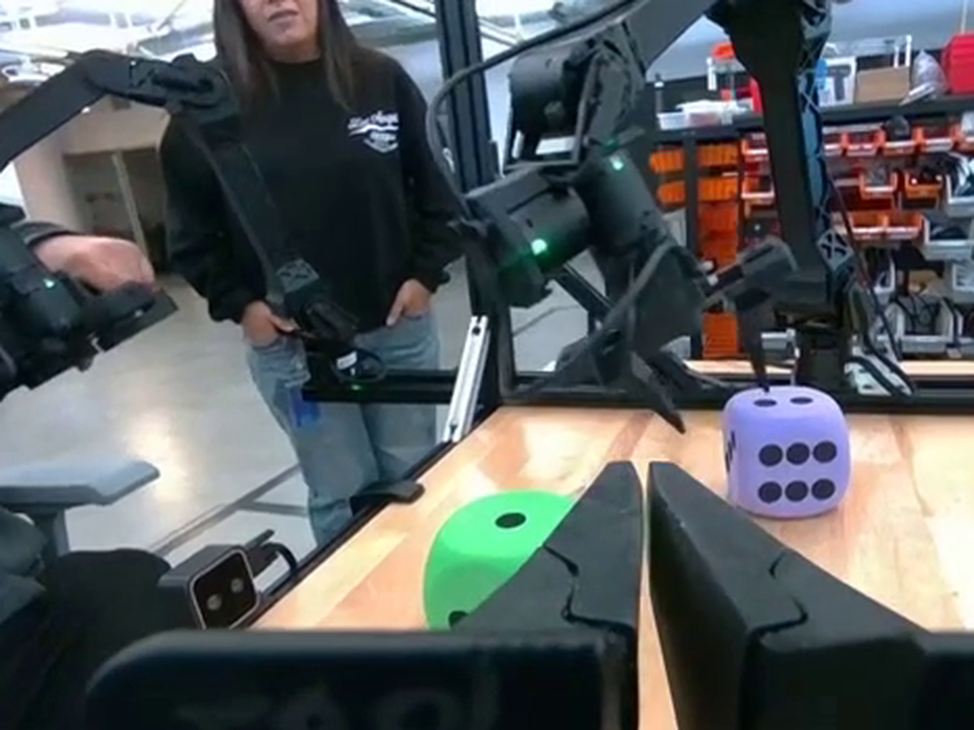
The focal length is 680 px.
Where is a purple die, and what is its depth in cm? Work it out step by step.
Pixel: (785, 424)
Opposite edges: (787, 386), (787, 518)
Size in pixels = 518 - 386 = 132 px
Physical size ≈ 9.6 cm
Distance = focal length · physical size / size in pixels = 680 · 9.6 / 132 = 49.5 cm
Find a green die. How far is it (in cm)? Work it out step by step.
Pixel: (493, 537)
Opposite edges: (423, 604), (535, 492)
Size in pixels = √((535 - 423)² + (604 - 492)²) = 158 px
Physical size ≈ 8.6 cm
Distance = focal length · physical size / size in pixels = 680 · 8.6 / 158 = 37.0 cm
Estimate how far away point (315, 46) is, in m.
1.13
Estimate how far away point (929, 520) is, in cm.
47.7
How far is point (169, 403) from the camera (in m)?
3.62
